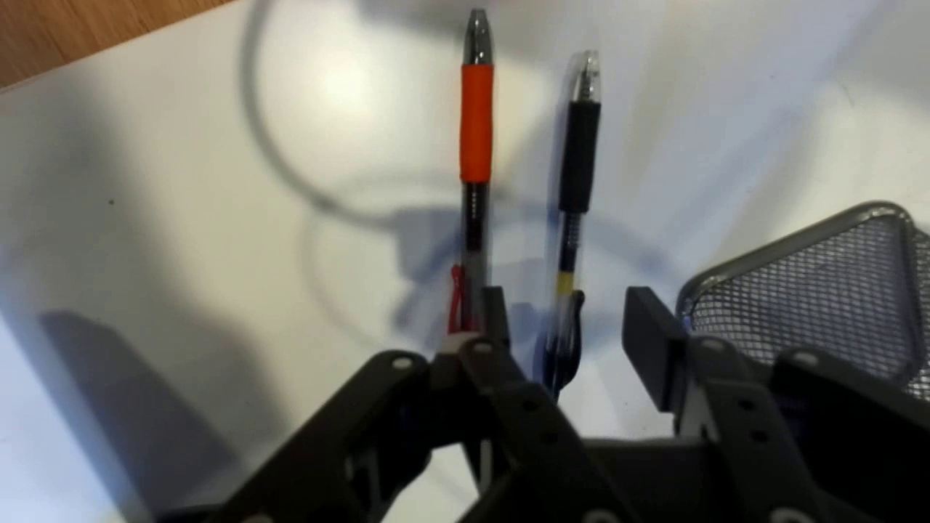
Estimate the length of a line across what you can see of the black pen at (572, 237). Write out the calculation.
Actual size ~ 13.5 cm
Edge pixels: (558, 394), (589, 51)
Size in the image = sqrt((589 - 558)**2 + (394 - 51)**2) = 344 px
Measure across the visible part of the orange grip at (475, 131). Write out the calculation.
Actual size ~ 3.8 cm
Edge pixels: (475, 182), (477, 65)
Size in the image = sqrt((477 - 475)**2 + (182 - 65)**2) = 117 px
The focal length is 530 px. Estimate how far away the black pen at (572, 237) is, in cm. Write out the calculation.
Depth = focal length * actual size / size in the image = 530 * 13.5 / 344 = 20.8 cm
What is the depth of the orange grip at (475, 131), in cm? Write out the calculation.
Depth = focal length * actual size / size in the image = 530 * 3.8 / 117 = 17.2 cm
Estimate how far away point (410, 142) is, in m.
0.187
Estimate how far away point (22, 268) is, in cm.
19.7
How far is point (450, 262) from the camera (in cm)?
20.6
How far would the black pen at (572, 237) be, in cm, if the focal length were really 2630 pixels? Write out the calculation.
Depth = focal length * actual size / size in the image = 2630 * 13.5 / 344 = 103.2 cm
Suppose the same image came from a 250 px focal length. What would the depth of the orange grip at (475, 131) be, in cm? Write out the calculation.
Depth = focal length * actual size / size in the image = 250 * 3.8 / 117 = 8.1 cm
